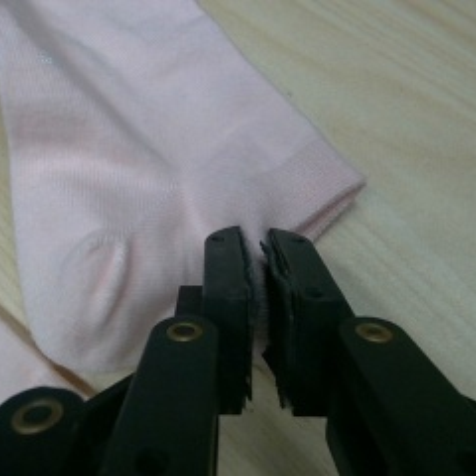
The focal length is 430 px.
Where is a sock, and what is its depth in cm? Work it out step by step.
Pixel: (167, 153)
Endpoints: (13, 190), (326, 143)
Span in the image = √((326 − 13)² + (190 − 143)²) = 317 px
Real span ≈ 8.2 cm
Depth = focal length × real span ÷ span in the image = 430 × 8.2 ÷ 317 = 11.1 cm
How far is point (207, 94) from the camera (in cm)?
11.6
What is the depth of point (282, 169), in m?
0.102
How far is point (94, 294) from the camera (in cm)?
9.5
